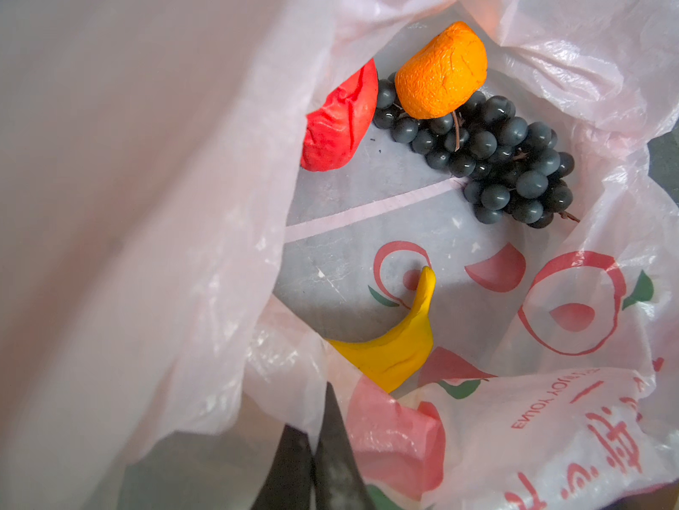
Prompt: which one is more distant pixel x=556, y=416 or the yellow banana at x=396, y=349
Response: the yellow banana at x=396, y=349

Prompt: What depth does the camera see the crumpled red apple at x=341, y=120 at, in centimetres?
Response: 14.8 centimetres

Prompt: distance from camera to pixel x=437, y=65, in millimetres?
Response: 175 millimetres

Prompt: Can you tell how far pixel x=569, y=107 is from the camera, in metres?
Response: 0.206 metres

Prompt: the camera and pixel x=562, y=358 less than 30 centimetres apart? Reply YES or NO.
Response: YES

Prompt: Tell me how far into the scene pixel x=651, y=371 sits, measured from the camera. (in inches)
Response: 5.8 inches

